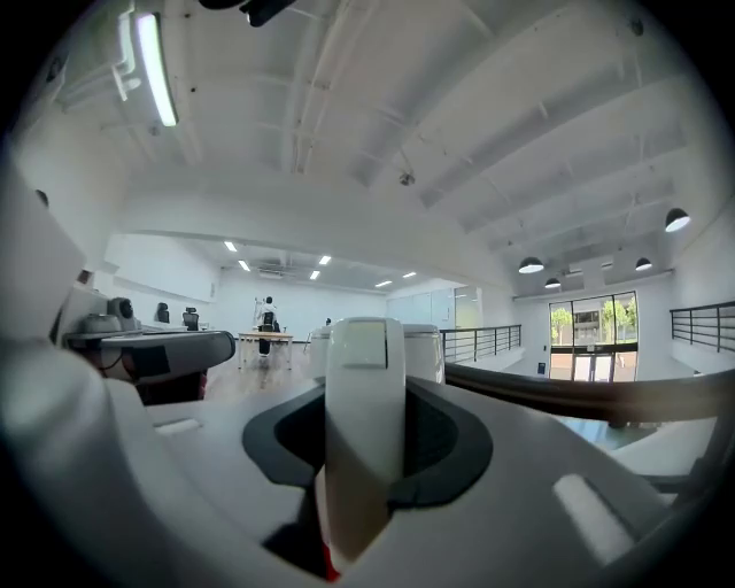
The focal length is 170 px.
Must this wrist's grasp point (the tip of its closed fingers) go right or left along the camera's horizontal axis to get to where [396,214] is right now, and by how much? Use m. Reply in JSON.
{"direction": "right", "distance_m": 0.485}

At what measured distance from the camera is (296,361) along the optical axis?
3824 mm

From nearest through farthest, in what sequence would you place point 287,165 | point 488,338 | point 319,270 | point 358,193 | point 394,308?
point 287,165
point 358,193
point 488,338
point 319,270
point 394,308

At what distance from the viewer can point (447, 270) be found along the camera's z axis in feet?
11.390

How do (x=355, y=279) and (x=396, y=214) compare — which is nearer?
(x=396, y=214)

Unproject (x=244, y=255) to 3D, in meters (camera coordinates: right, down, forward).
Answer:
(-4.133, -1.154, 4.830)

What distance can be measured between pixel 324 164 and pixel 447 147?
6.214 feet

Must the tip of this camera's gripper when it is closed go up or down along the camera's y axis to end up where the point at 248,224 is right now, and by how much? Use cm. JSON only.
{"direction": "up", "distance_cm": 93.1}

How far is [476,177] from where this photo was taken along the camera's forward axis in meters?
2.357

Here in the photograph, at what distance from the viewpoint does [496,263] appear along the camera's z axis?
4.625m

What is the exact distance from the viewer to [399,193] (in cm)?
309.6

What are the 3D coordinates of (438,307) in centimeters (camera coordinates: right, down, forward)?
(231.4, 56.3, 571.4)

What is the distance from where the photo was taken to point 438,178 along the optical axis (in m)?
2.647

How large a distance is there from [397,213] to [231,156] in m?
2.908

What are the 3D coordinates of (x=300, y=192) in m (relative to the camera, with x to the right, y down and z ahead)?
(-1.047, -1.462, 2.254)

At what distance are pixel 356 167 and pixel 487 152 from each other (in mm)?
2080

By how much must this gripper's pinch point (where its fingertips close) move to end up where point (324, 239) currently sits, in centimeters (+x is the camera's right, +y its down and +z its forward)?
(-66.2, -79.4, 227.5)

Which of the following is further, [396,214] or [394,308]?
[394,308]

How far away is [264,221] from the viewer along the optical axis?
201.9 cm

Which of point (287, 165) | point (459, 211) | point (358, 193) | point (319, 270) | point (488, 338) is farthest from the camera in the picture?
point (319, 270)

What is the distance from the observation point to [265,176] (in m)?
2.028

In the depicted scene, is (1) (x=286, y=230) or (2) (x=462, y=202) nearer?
(1) (x=286, y=230)

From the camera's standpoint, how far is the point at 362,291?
6628 millimetres

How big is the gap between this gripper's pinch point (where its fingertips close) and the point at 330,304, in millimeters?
6406

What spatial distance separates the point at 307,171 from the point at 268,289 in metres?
4.725

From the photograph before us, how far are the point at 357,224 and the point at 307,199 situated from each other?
86.5 cm

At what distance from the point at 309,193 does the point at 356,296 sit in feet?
14.812
